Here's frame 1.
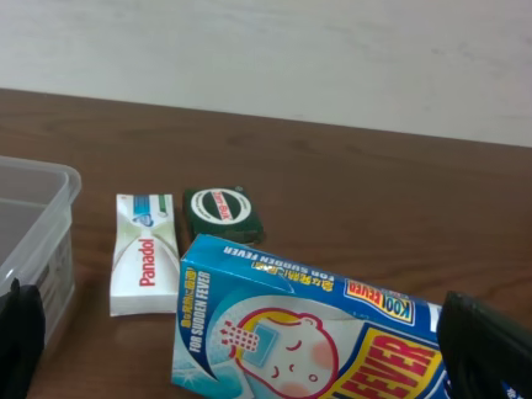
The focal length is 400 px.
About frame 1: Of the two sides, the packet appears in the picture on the left.
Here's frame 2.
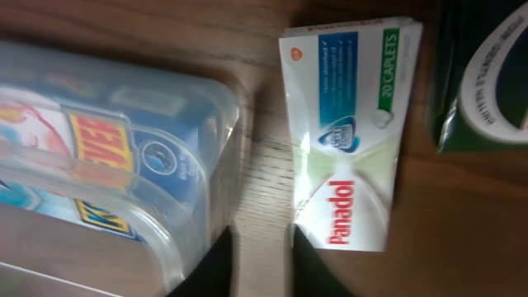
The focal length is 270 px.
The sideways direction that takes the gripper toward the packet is right.
